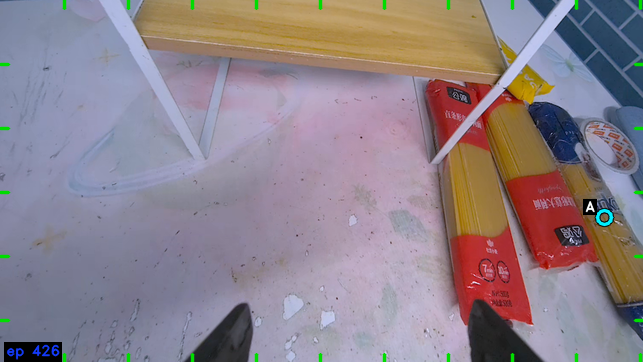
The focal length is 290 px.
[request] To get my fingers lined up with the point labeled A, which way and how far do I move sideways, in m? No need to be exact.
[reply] Probably 0.30m right.
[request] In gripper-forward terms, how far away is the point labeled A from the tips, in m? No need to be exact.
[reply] About 0.21m along the axis.
